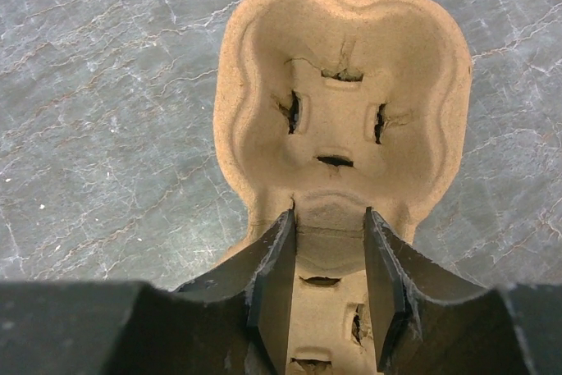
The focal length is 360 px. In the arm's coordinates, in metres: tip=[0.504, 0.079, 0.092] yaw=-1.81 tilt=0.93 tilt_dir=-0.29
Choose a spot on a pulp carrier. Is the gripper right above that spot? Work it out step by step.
Pulp carrier: at (341, 104)
Going straight down, the gripper lands at: (330, 218)
Offset right in the picture: about 0.009 m
Offset up in the picture: about 0.058 m
Picture right, in the arm's axes = (cos(yaw), sin(yaw)) = (cos(-1.81), sin(-1.81)) = (-0.237, -0.972)
Picture up, in the arm's axes = (-sin(yaw), cos(yaw)) = (0.972, -0.237)
Move = offset right * picture right + offset up * picture up = 0.009 * (-0.237, -0.972) + 0.058 * (0.972, -0.237) = (0.054, -0.022) m
Target = tip + move = (0.504, 0.079) + (0.054, -0.022) = (0.558, 0.057) m
Distance to move = sqrt(0.054^2 + (-0.022)^2) = 0.058 m
Lined up (within 0.02 m)? 0.058 >= 0.02, so no
